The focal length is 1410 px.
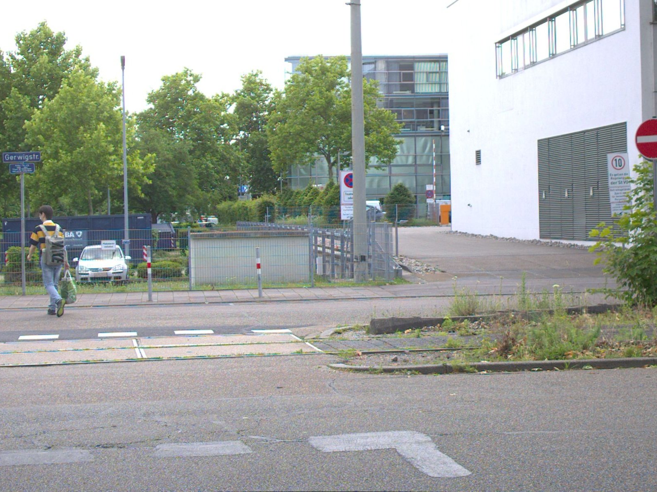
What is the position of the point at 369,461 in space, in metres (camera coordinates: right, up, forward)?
(0.25, -1.31, 8.61)

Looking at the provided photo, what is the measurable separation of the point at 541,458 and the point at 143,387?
504 cm

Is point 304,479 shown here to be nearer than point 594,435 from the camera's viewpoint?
Yes

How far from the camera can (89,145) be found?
2728 inches

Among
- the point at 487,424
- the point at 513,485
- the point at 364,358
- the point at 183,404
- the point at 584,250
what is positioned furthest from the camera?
the point at 584,250

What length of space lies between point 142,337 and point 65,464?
9540mm

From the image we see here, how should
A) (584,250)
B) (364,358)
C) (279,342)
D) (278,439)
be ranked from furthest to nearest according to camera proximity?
(584,250), (279,342), (364,358), (278,439)

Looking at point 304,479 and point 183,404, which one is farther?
point 183,404

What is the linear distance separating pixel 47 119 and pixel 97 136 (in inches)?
125

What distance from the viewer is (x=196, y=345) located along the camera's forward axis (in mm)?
16804

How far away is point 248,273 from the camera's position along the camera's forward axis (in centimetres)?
3421

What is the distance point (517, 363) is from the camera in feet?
46.6

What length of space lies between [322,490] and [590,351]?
272 inches

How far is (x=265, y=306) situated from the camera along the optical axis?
24.3m

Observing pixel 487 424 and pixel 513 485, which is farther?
pixel 487 424

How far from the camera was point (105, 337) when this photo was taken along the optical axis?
18.0 metres

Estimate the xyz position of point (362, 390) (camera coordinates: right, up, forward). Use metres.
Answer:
(0.29, -1.23, 12.09)

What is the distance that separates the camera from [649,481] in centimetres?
778

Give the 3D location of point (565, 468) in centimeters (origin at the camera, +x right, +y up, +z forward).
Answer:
(137, -128, 813)

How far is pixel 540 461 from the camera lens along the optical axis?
8429 mm

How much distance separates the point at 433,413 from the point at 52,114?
60478mm

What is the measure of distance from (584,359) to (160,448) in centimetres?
595

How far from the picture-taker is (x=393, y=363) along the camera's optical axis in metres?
14.9
